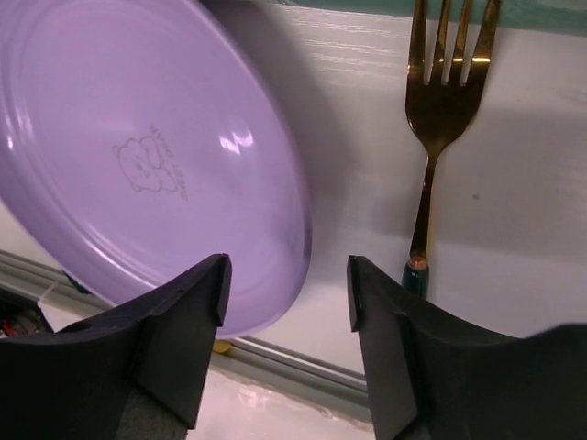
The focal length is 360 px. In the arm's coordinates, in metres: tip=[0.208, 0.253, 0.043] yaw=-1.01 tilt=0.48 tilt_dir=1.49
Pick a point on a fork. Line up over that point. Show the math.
Fork: at (431, 137)
Where the gripper would land: (309, 232)
Offset right in the picture ~ 0.045 m
Offset up in the picture ~ 0.052 m
Picture right, in the arm's axes = (cos(yaw), sin(yaw)) = (cos(-1.01), sin(-1.01)) = (0.532, -0.847)
Picture up, in the arm's axes = (-sin(yaw), cos(yaw)) = (0.847, 0.532)
Move = offset right * picture right + offset up * picture up = 0.045 * (0.532, -0.847) + 0.052 * (0.847, 0.532) = (0.068, -0.010) m
Target = tip + move = (0.208, 0.253) + (0.068, -0.010) = (0.276, 0.243) m
Length of the move = sqrt(0.068**2 + (-0.010)**2) = 0.069 m
Lined up to begin with (within 0.02 m)? 0.069 >= 0.02, so no
